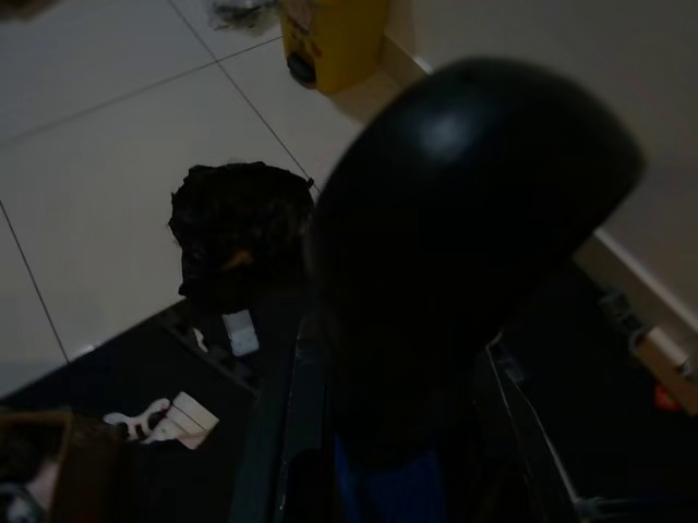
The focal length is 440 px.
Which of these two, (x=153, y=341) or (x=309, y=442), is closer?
(x=309, y=442)

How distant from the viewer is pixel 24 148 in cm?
87.1

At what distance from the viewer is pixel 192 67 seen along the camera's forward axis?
3.266 feet

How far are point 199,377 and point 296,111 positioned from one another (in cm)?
59.1

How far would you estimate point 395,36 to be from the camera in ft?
3.101

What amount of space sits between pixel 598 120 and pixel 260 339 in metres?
0.714

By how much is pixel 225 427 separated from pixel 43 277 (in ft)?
1.423

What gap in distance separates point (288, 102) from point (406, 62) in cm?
27.3

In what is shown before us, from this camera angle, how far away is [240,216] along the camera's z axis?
29.41 inches

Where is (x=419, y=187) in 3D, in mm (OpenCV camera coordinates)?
(10, -10, 60)

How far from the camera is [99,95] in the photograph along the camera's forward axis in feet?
3.083

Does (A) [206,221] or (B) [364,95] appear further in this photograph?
(B) [364,95]

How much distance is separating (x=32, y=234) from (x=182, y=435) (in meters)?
0.483

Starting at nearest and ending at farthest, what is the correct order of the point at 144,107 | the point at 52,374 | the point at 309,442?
the point at 309,442
the point at 52,374
the point at 144,107

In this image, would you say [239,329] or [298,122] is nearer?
[239,329]

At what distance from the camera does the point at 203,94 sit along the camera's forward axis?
96.2 centimetres

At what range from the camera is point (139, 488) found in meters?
0.625

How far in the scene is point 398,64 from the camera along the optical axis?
97.3cm

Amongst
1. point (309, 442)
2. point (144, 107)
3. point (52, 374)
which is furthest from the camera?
point (144, 107)

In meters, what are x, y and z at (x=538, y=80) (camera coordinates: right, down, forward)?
(0.026, -0.025, 0.061)

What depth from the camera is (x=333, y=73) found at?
93.8 cm

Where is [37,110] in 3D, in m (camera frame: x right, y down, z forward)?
(-0.656, -0.315, 0.910)

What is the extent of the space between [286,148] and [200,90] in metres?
0.252
